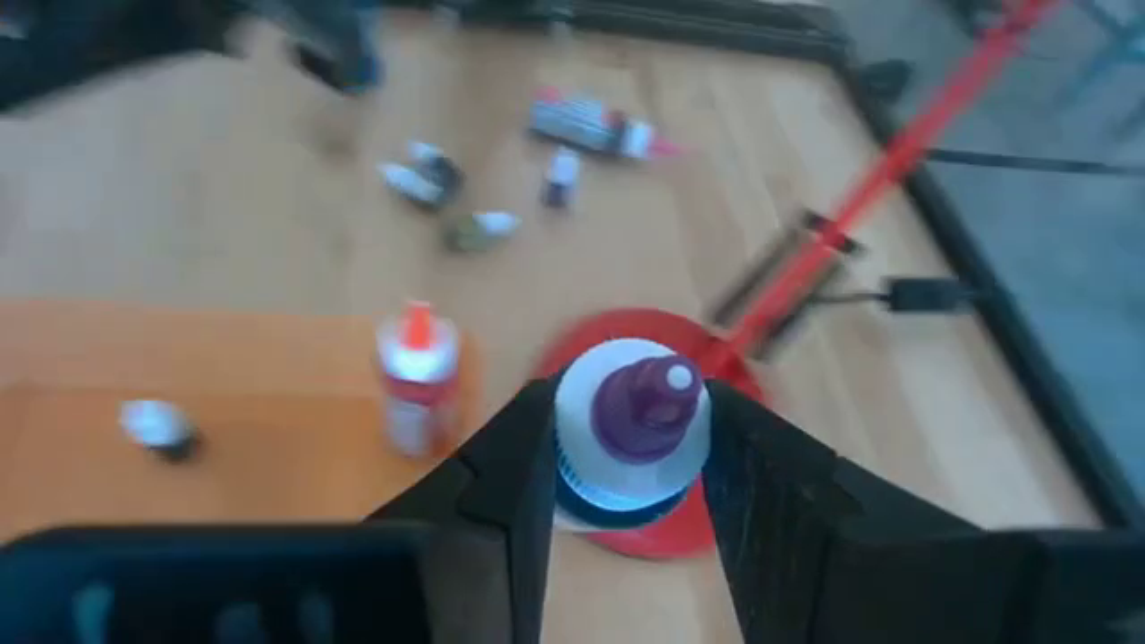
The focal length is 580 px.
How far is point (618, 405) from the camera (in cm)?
9.4
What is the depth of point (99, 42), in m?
0.190
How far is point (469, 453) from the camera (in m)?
0.076
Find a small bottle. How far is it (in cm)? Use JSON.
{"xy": [419, 346], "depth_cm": 23.6}
